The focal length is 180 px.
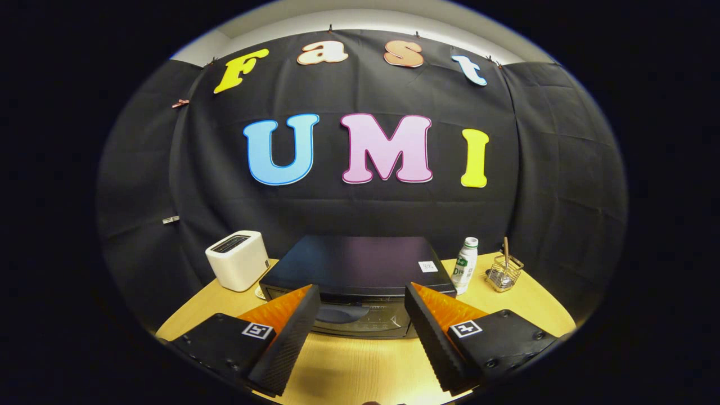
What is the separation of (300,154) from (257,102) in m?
0.38

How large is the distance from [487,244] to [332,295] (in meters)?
0.91

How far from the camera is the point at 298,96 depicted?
57.8cm

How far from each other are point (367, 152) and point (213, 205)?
0.75m

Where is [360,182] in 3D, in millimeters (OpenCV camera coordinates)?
(-14, -119, 691)

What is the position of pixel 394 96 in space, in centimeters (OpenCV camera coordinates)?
(12.2, -52.8, 60.6)

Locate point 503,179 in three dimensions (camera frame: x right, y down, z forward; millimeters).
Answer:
(704, -179, 729)

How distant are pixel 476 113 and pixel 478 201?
495mm

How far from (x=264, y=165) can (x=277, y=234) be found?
1.105ft

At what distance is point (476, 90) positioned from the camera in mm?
600

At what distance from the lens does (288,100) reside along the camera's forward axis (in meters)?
0.58

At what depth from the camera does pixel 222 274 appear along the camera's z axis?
0.39 m

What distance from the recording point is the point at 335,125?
62.6 centimetres

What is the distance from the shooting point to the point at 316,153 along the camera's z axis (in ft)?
2.13

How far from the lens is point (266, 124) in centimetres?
59.8

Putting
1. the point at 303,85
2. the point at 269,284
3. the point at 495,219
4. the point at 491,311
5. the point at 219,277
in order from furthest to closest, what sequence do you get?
1. the point at 495,219
2. the point at 303,85
3. the point at 219,277
4. the point at 491,311
5. the point at 269,284

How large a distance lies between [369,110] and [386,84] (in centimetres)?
17.2

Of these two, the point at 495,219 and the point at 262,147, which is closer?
the point at 262,147

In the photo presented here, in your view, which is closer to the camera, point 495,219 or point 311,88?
point 311,88

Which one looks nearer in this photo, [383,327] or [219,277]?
[383,327]

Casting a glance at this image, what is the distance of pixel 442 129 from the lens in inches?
25.73

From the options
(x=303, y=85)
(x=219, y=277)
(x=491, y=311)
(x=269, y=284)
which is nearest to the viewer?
(x=269, y=284)

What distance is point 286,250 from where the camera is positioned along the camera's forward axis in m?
0.74
